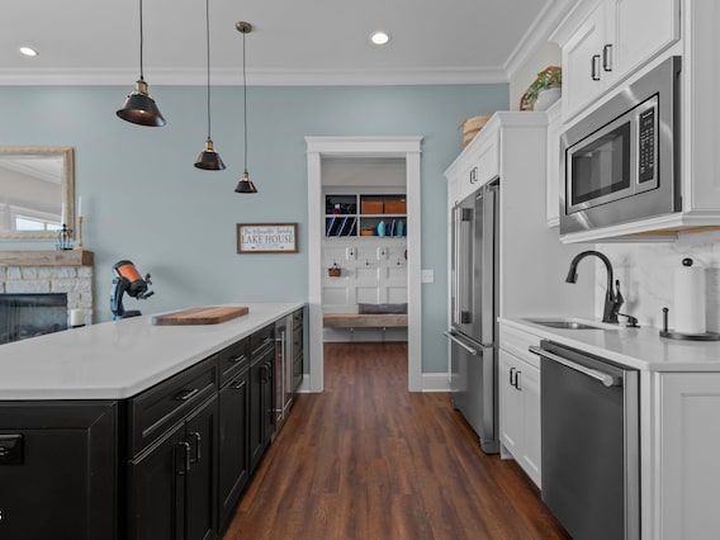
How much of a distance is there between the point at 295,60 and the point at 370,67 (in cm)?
67

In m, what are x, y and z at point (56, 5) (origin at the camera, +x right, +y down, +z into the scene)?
(-2.10, -1.83, 2.95)

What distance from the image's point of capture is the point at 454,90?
3932mm

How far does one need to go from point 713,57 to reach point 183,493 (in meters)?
2.10

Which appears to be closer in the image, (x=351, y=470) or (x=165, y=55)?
(x=351, y=470)

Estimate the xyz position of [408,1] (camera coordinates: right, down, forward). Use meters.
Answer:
(0.33, -1.83, 2.89)

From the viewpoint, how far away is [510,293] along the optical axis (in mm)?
2487

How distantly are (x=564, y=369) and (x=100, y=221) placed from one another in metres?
4.04

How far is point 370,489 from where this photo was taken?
217 centimetres

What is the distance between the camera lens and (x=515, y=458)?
2.30 meters

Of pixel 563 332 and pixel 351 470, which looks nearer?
pixel 563 332

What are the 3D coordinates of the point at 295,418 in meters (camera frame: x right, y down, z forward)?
(-0.49, 1.13, 3.23)

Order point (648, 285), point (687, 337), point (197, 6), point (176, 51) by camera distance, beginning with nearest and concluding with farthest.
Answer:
point (687, 337) < point (648, 285) < point (197, 6) < point (176, 51)

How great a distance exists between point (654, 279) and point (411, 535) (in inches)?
63.3

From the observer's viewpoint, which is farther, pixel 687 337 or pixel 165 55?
pixel 165 55

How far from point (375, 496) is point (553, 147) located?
212cm

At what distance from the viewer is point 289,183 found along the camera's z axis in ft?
13.0

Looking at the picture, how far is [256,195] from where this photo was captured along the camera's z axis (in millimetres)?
3971

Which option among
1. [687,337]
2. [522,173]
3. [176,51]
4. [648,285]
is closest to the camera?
[687,337]

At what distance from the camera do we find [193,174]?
3973 millimetres

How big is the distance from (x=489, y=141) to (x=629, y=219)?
1250 mm

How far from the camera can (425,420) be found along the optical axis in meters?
3.17

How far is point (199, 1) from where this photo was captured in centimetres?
289
